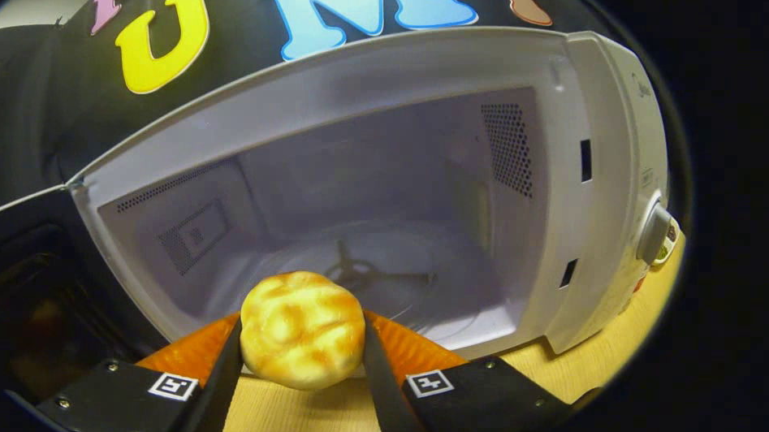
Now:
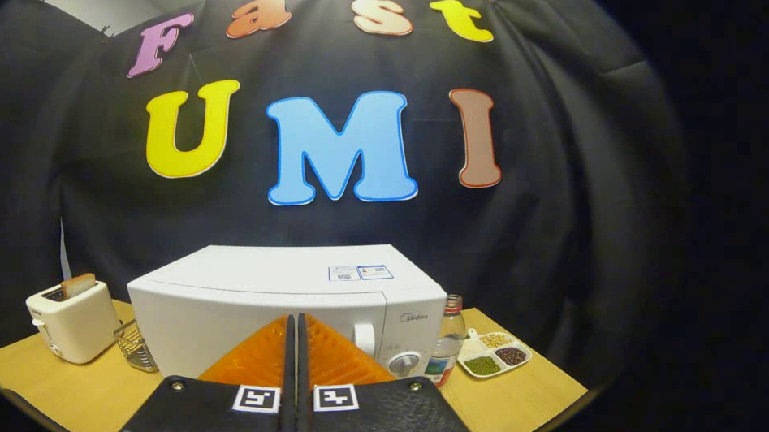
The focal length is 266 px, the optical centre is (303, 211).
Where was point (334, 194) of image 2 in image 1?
[372, 29]
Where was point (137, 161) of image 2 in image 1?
[119, 94]
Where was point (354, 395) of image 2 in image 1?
on the gripper
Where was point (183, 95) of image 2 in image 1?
[150, 13]
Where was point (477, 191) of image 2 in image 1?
[538, 28]
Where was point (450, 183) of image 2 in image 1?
[506, 14]
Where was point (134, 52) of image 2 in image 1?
[92, 15]
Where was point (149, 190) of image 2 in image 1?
[139, 114]
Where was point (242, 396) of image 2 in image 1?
on the gripper
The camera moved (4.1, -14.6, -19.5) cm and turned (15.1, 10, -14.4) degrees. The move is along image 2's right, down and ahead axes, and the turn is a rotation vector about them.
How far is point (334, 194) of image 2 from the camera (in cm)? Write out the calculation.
In image 1: (372, 29)
Lens distortion: too large to triangulate
Depth ≈ 60.1 cm
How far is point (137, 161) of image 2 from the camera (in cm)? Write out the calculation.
In image 1: (119, 94)
Lens distortion: too large to triangulate
Depth ≈ 67.8 cm
